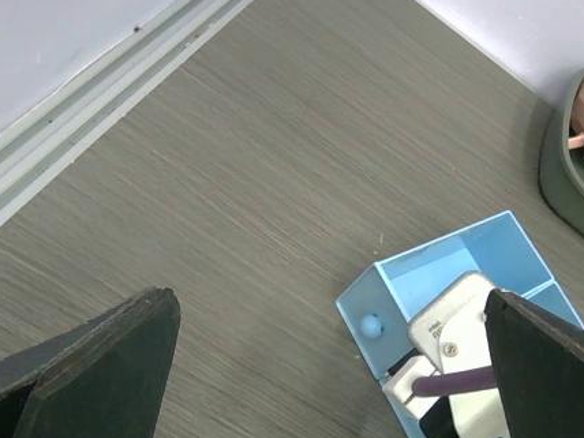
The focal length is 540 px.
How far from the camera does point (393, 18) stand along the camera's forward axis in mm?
667

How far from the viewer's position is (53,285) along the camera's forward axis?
37.4 centimetres

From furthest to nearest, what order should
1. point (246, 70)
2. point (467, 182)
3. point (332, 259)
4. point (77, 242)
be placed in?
point (467, 182), point (246, 70), point (332, 259), point (77, 242)

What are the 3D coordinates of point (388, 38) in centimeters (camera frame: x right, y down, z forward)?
(11.6, -21.6, 64.2)

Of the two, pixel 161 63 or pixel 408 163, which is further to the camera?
pixel 408 163

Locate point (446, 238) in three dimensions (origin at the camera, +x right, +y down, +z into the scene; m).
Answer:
(0.125, 0.015, 0.424)

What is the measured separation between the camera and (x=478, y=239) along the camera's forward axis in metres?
0.50

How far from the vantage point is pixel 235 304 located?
1.353ft

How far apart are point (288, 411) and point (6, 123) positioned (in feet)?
1.06

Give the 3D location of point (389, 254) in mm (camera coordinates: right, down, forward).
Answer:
(90, 33, 488)

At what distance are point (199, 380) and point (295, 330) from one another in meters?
0.08

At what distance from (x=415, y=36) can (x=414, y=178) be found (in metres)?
0.22

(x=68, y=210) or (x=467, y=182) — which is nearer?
(x=68, y=210)

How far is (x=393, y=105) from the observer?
59.0cm

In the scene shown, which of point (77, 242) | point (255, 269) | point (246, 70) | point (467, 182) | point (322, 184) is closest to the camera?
point (77, 242)

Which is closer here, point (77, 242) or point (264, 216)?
point (77, 242)

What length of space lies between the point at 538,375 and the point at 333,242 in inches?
14.38

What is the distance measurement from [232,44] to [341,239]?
227mm

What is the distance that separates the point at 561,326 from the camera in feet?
0.35

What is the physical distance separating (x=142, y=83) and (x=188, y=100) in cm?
4.4

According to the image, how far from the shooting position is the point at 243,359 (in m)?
0.39

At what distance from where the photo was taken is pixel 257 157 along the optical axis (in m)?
0.49

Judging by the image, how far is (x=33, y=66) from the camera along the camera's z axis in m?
0.45
